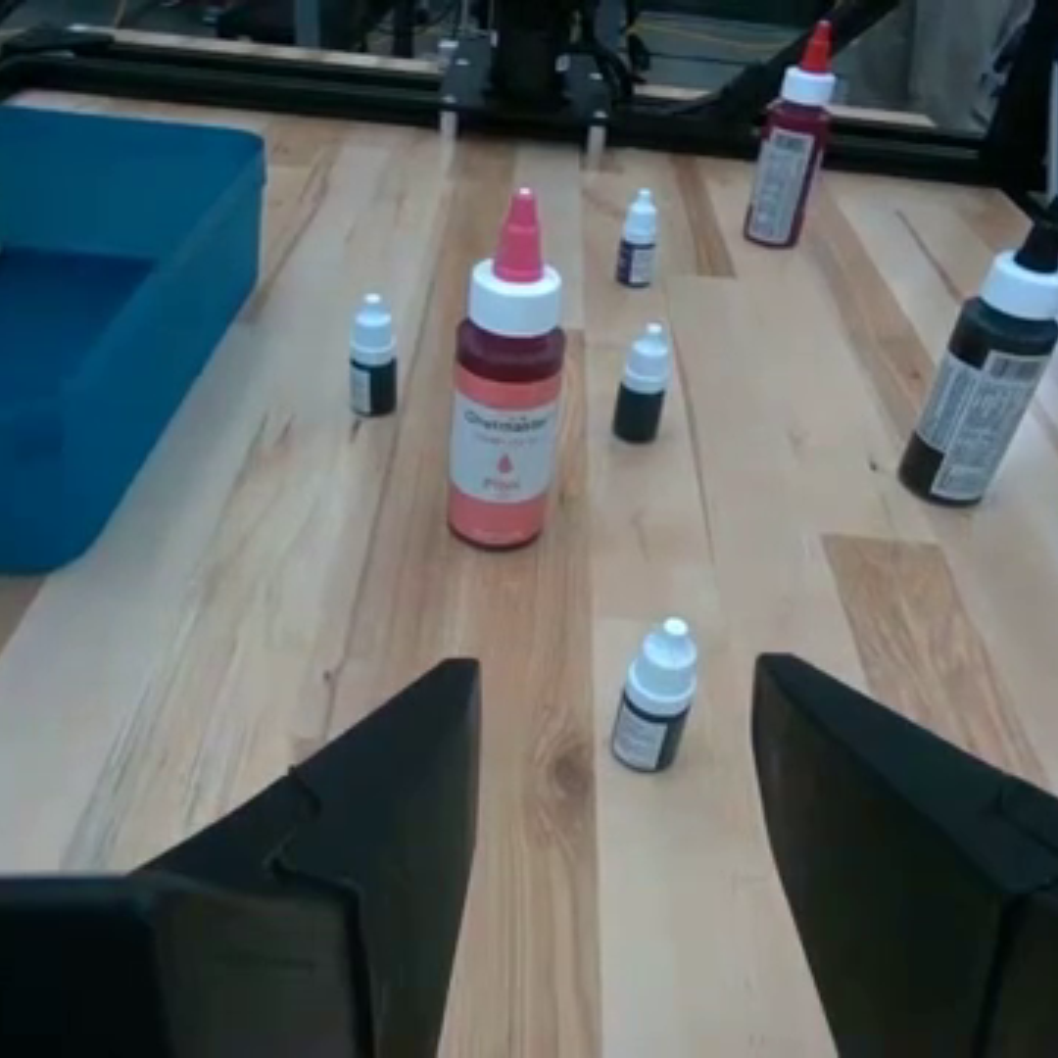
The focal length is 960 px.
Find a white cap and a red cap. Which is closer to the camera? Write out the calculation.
White cap: pixel (659, 686), depth ≈ 25.1 cm
Red cap: pixel (515, 260), depth ≈ 28.3 cm
Compare the depths: 25.1 < 28.3
Closer: white cap
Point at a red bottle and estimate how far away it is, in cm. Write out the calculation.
Location: (509, 362)
Edges: (498, 548), (519, 193)
Apparent span = √((519 - 498)² + (548 - 193)²) = 356 px
Actual span ≈ 11.8 cm
Distance from the camera = focal length × actual span / apparent span = 960 × 11.8 / 356 = 31.8 cm
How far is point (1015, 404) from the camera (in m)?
0.356
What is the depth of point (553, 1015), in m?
0.218
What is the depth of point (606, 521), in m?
0.358
